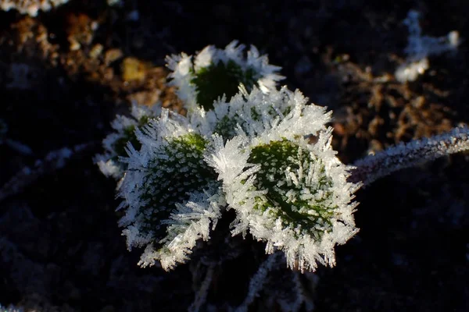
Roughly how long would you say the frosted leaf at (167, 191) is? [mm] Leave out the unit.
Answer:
21
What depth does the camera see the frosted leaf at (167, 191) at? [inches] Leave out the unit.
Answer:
3.7
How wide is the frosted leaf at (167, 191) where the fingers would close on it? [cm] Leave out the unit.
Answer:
1.4
